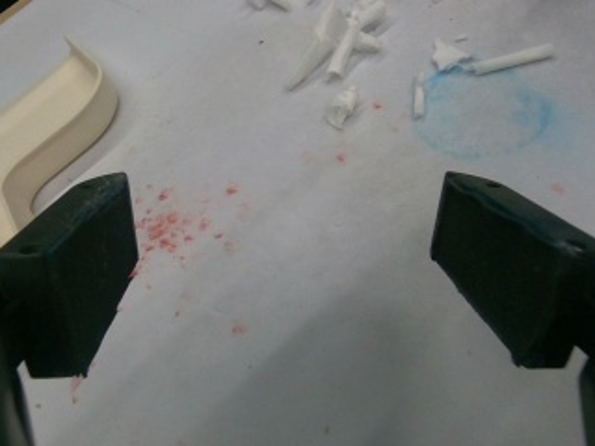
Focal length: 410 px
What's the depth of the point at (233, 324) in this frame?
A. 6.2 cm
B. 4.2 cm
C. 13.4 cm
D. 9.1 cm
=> C
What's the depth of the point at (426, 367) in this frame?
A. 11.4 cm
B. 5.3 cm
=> A
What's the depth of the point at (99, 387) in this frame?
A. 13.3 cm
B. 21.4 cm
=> A
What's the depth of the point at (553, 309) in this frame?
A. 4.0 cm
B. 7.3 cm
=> B
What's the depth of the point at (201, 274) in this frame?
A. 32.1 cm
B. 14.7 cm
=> B
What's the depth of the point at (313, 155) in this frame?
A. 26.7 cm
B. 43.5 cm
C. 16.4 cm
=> C
